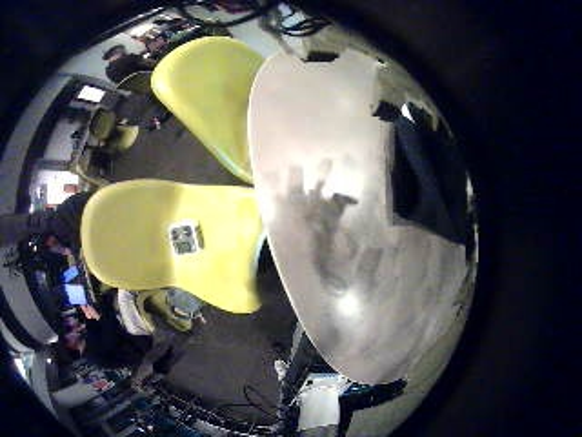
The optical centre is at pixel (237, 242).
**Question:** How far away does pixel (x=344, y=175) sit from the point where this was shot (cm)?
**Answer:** It's 11.5 centimeters away.

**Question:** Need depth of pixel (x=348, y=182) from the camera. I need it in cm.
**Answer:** Maybe 11.5 centimeters.

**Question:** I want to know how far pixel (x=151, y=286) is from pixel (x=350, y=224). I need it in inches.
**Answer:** Around 27.1 inches, point to point.

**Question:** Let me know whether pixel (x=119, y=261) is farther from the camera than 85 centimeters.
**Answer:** no

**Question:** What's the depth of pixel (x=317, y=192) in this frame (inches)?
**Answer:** Estimated at 5.1 inches.

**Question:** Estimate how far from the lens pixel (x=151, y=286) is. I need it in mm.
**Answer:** 536 millimeters or so.

